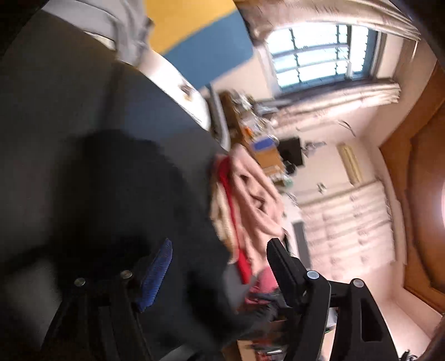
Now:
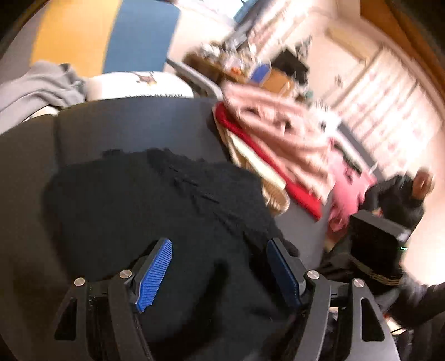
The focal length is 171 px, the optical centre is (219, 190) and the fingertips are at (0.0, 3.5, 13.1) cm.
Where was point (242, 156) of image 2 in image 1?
[219, 209]
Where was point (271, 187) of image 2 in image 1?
[228, 243]
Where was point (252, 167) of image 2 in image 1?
[222, 221]
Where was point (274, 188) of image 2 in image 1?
[229, 245]
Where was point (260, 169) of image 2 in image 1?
[227, 226]
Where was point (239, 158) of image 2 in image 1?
[215, 208]
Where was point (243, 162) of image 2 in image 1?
[217, 213]
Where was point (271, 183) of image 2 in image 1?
[229, 240]
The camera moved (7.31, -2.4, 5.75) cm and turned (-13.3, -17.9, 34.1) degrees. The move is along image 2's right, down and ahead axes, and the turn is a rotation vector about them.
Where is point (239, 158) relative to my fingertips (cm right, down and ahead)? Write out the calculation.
Same point in image 1: (215, 208)
Lens distortion: small
Corrected for the turn = (215, 208) rotated by (13.3, 17.9, -34.1) degrees = (266, 153)
Parallax in x = 266 - 239 = 27 px
Pixels from centre = 266 - 219 = 47 px
Depth = (focal length · move right - pixels from centre · move ahead) / parallax = (171 · 7.31 - 47 · 5.75) / 27 = (1250.01 - 270.25) / 27 = 979.76 / 27 = 36.3 cm
Right of the camera ≈ 4.4 cm
Down from the camera ≈ -6.9 cm
From the fingertips = (right, down, depth) - fingertips = (4.4, -6.9, 36.3) - (0.0, 3.5, 13.1) = (4.4, -10.4, 23.2) cm
Between the fingers? no
